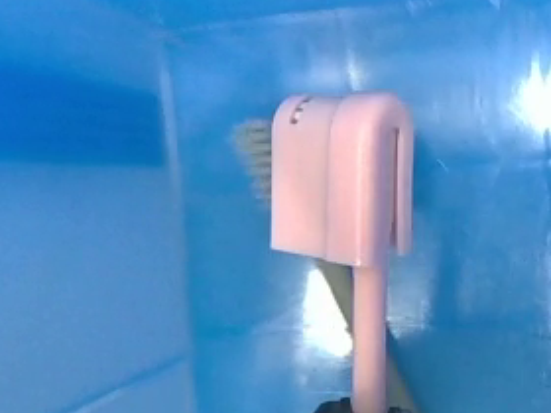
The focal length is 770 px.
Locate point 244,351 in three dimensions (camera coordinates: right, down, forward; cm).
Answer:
(-0.7, 3.4, 17.9)

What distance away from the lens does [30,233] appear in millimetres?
138

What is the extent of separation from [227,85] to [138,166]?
1.05 inches

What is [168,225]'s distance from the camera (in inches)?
7.09

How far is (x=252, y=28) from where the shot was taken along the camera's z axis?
17.6cm

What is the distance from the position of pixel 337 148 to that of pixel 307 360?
63 millimetres

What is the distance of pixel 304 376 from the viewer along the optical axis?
17.4 centimetres

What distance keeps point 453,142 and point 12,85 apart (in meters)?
0.08

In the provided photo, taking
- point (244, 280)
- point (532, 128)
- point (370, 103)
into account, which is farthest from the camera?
point (244, 280)

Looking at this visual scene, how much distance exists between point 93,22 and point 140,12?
0.01 metres

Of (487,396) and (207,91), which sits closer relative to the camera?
(487,396)

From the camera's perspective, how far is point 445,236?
162mm

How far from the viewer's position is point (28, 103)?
5.54 inches

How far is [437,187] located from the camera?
163 mm

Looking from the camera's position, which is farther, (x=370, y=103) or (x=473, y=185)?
(x=473, y=185)

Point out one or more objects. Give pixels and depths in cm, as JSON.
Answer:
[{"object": "pink toothbrush", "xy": [341, 176], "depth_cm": 12.9}]

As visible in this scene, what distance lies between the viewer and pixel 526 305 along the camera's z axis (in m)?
0.16

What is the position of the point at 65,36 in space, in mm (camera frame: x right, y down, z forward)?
(-37, -30, 151)
